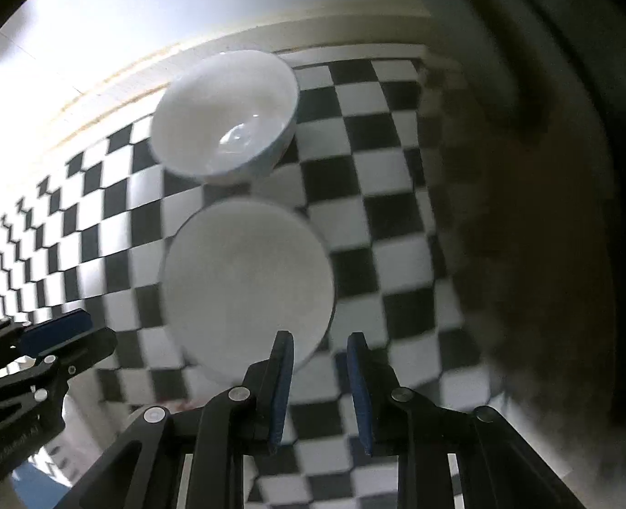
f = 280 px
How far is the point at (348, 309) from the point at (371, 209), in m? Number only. 0.074
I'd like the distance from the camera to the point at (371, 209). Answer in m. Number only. 0.201
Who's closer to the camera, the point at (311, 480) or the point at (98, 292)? point at (311, 480)
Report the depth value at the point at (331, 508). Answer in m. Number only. 0.183
